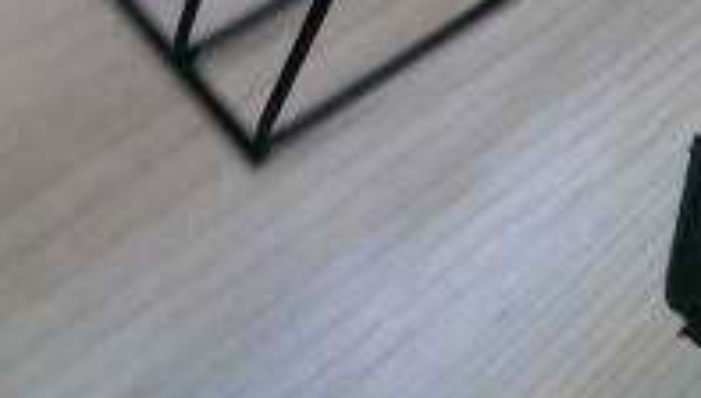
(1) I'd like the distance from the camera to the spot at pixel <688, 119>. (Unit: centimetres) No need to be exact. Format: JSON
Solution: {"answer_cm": 19}
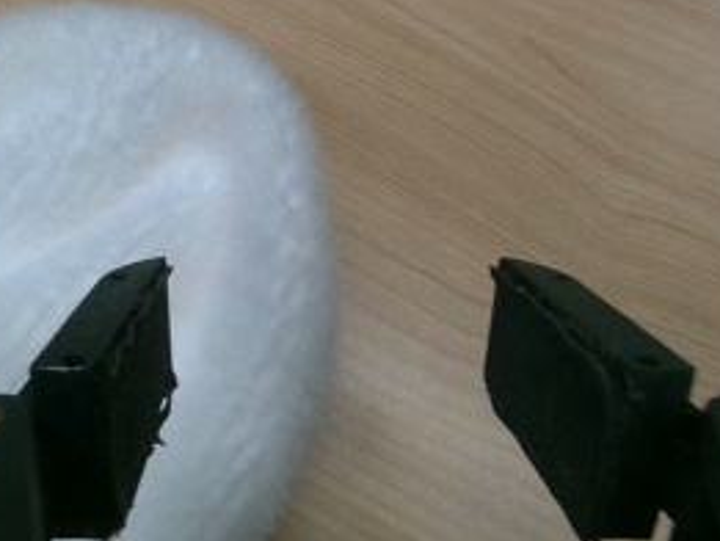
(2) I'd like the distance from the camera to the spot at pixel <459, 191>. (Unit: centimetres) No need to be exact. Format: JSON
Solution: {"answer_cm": 20}
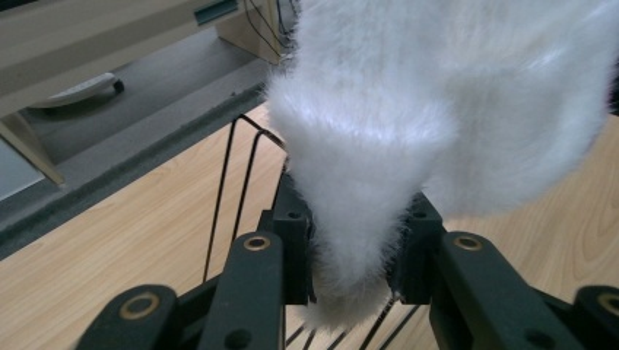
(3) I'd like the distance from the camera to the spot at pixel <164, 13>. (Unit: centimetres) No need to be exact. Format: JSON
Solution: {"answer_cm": 120}
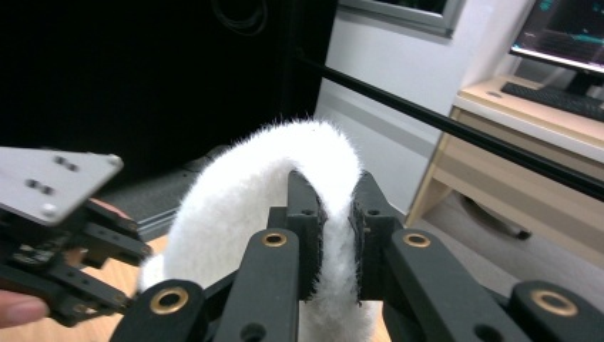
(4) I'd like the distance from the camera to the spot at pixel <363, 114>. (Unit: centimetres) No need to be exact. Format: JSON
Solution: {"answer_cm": 156}
